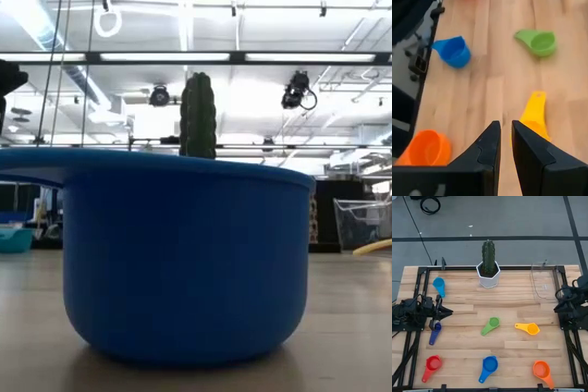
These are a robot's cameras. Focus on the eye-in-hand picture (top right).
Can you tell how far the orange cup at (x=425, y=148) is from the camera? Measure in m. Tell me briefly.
Roughly 0.420 m from the viewpoint.
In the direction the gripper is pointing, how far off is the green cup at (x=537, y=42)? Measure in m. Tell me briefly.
About 0.363 m along the axis.
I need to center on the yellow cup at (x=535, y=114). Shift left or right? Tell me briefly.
Confirmed: right.
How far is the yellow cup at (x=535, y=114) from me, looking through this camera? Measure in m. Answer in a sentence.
I'd estimate 0.352 m.
